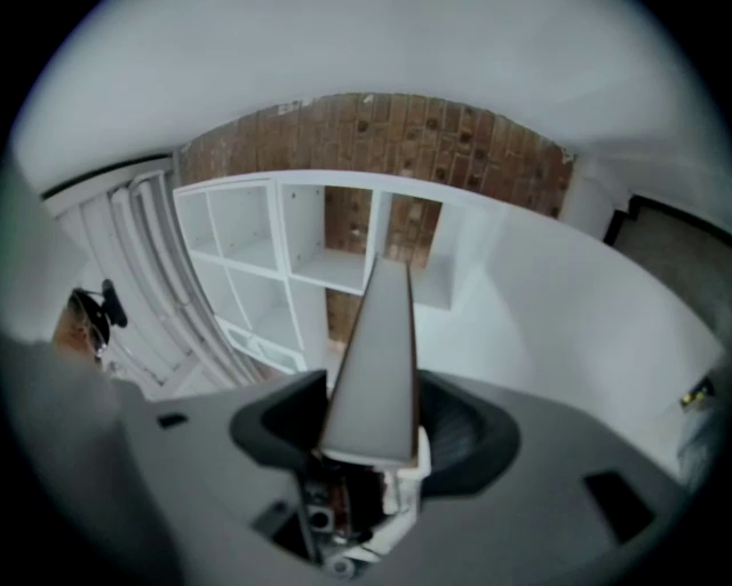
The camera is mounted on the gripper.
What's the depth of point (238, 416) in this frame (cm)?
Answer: 3.9 centimeters.
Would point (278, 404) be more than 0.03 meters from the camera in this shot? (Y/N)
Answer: Y.
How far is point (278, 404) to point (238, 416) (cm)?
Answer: 1.4 centimeters.
